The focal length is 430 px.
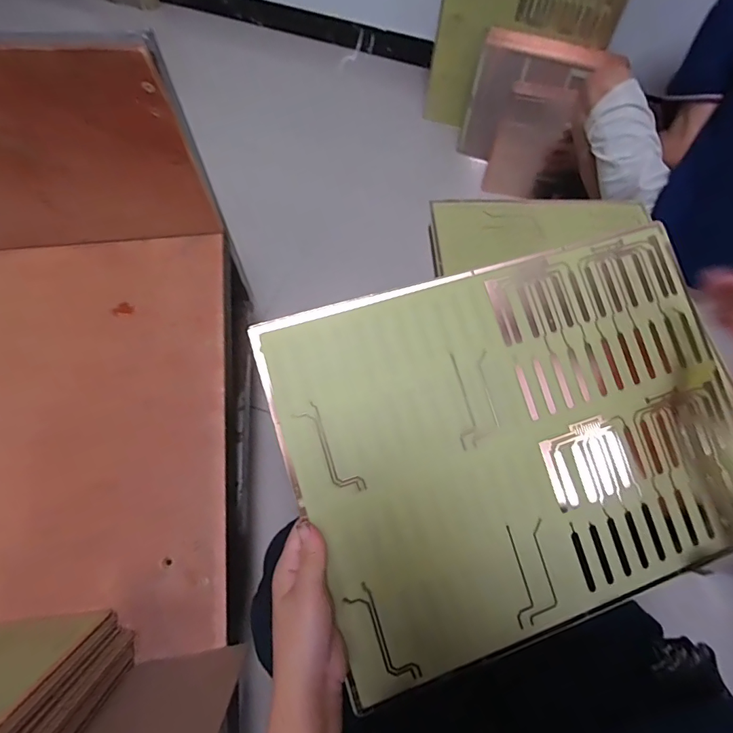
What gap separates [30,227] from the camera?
2.073 feet

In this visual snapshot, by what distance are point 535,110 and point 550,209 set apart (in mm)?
693

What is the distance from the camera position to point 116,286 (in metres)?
0.649

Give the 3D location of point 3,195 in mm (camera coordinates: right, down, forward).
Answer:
(-479, -228, 592)

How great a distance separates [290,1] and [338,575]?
2065mm

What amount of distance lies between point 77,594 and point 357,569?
1.299 feet

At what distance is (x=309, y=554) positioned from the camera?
13.86 inches

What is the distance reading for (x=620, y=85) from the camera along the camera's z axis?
2.605ft

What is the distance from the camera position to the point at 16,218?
2.030 ft

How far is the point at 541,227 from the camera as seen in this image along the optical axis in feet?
1.952

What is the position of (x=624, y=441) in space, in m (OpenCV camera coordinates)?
(0.249, 0.072, 0.404)

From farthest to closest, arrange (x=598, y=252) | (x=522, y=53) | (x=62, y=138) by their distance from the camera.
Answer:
(x=522, y=53) → (x=62, y=138) → (x=598, y=252)

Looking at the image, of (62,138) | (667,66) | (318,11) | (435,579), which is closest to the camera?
(435,579)

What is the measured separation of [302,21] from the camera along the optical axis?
66.41 inches

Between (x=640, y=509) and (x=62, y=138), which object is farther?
(x=62, y=138)

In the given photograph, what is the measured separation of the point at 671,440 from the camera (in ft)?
1.342

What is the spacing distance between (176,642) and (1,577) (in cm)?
22.6

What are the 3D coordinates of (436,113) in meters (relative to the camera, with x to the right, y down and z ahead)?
(0.248, -0.891, 1.464)

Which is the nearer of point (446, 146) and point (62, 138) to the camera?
point (62, 138)

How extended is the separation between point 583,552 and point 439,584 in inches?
5.36

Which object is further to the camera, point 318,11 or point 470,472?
point 318,11

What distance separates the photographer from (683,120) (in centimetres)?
84.4

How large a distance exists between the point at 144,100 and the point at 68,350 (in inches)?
13.72
